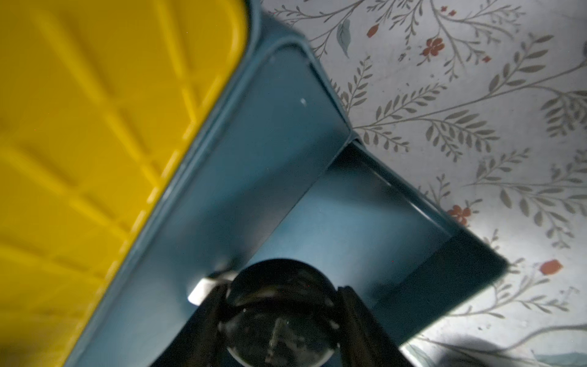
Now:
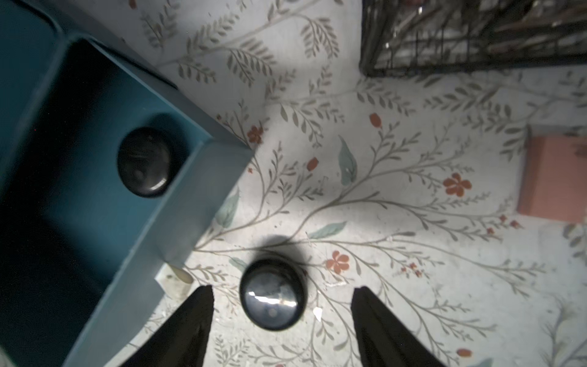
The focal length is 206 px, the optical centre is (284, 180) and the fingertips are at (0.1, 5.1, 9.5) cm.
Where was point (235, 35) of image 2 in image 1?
[440, 106]
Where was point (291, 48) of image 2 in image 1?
[524, 124]
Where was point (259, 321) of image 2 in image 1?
out of view
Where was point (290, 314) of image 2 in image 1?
out of view
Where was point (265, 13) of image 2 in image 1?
[486, 84]
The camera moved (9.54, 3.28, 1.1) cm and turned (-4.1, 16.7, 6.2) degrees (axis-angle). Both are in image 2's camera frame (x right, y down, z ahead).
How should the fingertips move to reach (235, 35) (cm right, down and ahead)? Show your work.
Match in image 1: (440, 106)
Lens distortion: small
With the camera's turn undone = (440, 106) rotated by (4.1, -16.7, -6.2) degrees = (356, 90)
Parallax in x = 356 - 235 = 121 px
Pixels from centre = 356 - 284 = 72 px
Depth = (focal length * move right - pixels from centre * move ahead) / parallax = (206 * 9.54 - 72 * 1.1) / 121 = (1965.24 - 79.2) / 121 = 1886.04 / 121 = 15.6 cm
Right of the camera ~ -3.7 cm
Down from the camera ~ -10.2 cm
From the fingertips = (right, down, depth) - fingertips = (-3.7, -10.2, 15.6) - (0.1, 5.1, 9.5) = (-3.8, -15.3, 6.1) cm
Would closing now pinch that exact spot? no
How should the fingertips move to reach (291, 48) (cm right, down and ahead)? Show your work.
Match in image 1: (524, 124)
Lens distortion: small
With the camera's turn undone = (524, 124) rotated by (4.1, -16.7, -6.2) degrees = (413, 105)
Parallax in x = 413 - 291 = 122 px
Pixels from centre = 413 - 284 = 129 px
Depth = (focal length * move right - pixels from centre * move ahead) / parallax = (206 * 9.54 - 129 * 1.1) / 122 = (1965.24 - 141.9) / 122 = 1823.34 / 122 = 14.9 cm
Right of the camera ~ 0.5 cm
Down from the camera ~ -8.9 cm
From the fingertips = (right, down, depth) - fingertips = (0.5, -8.9, 14.9) - (0.1, 5.1, 9.5) = (0.4, -14.0, 5.4) cm
Would closing now pinch that exact spot? no
